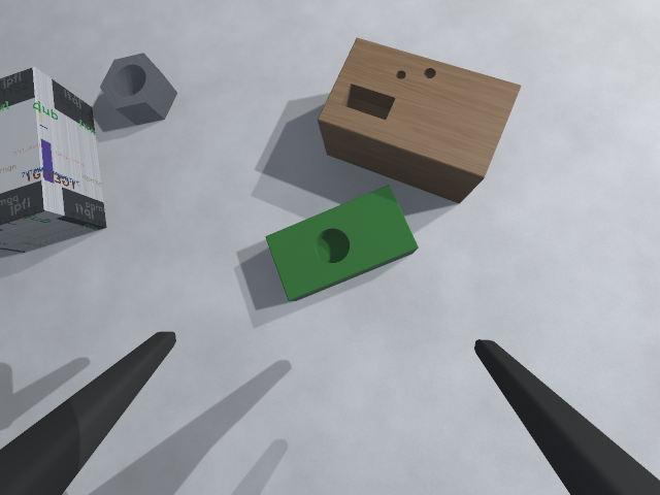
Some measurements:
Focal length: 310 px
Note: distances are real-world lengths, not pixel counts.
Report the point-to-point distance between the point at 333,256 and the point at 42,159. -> 180mm.
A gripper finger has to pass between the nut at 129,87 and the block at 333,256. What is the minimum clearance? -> 127mm.
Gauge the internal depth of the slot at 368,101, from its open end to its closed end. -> 12mm.
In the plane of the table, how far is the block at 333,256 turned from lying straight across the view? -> 22°.
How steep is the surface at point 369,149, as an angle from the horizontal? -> 90°.
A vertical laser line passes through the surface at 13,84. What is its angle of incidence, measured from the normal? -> 0°.
